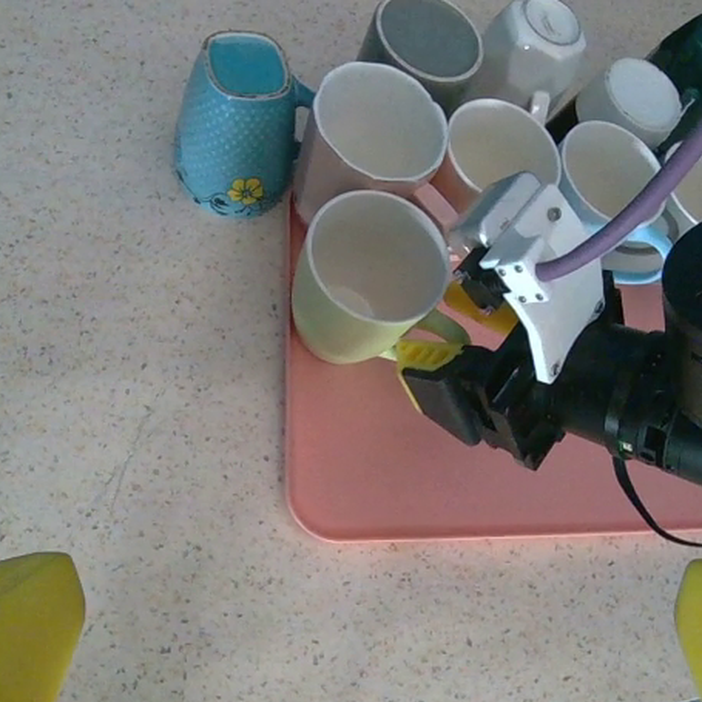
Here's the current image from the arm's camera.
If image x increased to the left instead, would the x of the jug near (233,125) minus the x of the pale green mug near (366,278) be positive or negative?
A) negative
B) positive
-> B
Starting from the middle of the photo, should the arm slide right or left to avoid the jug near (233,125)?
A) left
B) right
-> B
